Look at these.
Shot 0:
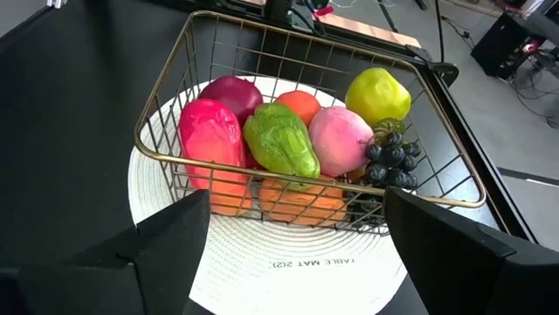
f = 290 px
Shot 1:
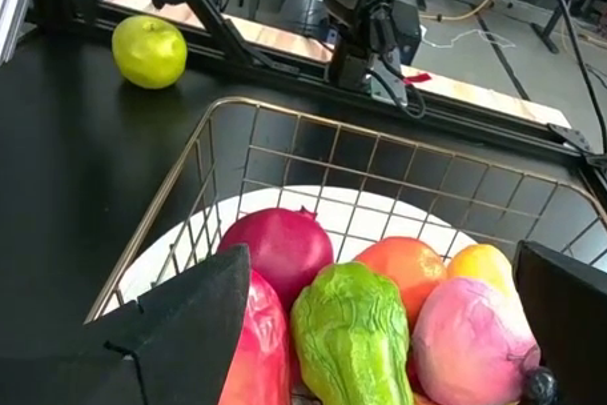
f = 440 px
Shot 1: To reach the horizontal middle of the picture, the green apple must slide right.
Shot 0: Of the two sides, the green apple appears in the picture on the right.
